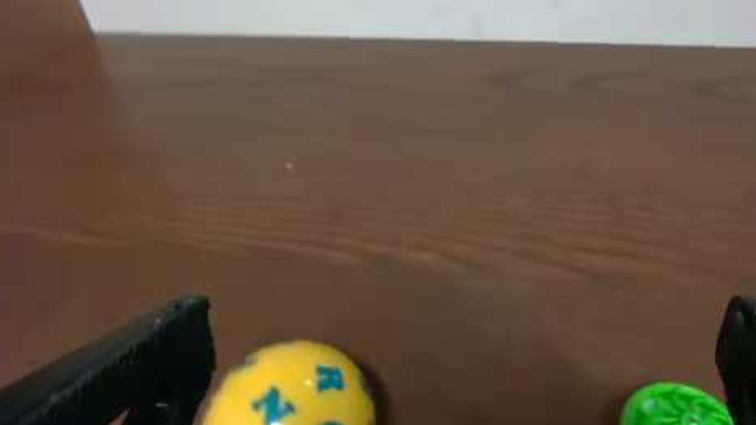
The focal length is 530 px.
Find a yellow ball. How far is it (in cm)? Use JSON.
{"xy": [296, 389], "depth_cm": 19.4}
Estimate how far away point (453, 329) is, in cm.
28.8
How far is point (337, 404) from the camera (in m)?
0.196
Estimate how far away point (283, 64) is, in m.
0.575
